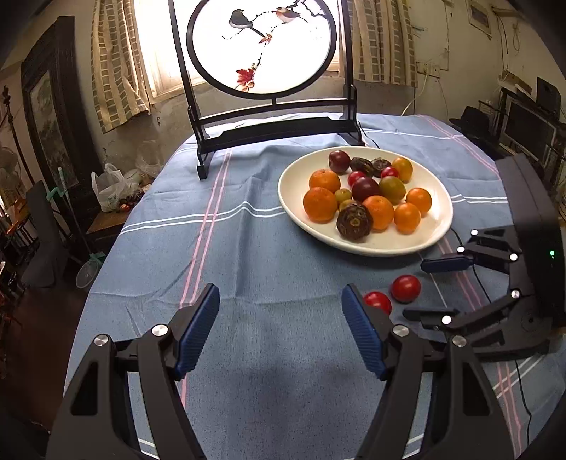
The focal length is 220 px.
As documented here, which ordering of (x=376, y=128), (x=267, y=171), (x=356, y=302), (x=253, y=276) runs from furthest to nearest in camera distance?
(x=376, y=128), (x=267, y=171), (x=253, y=276), (x=356, y=302)

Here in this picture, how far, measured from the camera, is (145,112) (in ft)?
2.748

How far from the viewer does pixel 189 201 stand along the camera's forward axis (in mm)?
347

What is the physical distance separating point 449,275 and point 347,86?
411 mm

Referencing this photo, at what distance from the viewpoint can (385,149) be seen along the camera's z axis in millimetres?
432

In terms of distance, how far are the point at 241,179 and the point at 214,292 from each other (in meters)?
0.298

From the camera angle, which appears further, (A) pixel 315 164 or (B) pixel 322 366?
(A) pixel 315 164

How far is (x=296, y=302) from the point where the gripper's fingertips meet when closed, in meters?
0.080

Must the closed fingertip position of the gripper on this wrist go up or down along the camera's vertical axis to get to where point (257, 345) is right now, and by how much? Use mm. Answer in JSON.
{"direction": "down", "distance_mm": 66}

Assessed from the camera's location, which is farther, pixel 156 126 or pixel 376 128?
pixel 156 126

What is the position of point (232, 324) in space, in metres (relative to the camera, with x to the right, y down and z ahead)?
(-0.045, 0.087, 0.190)

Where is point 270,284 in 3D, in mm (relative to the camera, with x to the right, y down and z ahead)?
(-10, 53, 220)

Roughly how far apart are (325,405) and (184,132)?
50.50 inches

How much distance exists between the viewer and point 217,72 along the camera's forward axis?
1.070 ft

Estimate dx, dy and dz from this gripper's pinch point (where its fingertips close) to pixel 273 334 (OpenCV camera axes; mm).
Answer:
(-5, 57, 50)

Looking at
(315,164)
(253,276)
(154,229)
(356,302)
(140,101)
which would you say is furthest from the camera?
(140,101)

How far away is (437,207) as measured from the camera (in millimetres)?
251

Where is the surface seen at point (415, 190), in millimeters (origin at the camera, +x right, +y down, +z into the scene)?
(181, -57, 247)

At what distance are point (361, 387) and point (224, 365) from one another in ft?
0.388

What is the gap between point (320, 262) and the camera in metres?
0.230

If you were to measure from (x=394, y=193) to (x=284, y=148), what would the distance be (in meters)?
0.270

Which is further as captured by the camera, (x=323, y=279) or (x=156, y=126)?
(x=156, y=126)

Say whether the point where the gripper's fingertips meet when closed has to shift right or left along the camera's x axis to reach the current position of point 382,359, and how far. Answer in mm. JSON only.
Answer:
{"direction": "right", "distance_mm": 38}

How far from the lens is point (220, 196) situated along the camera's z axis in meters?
0.347

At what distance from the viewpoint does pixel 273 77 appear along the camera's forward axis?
0.357 metres

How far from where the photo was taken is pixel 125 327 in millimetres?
185

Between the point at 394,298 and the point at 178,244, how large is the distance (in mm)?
273
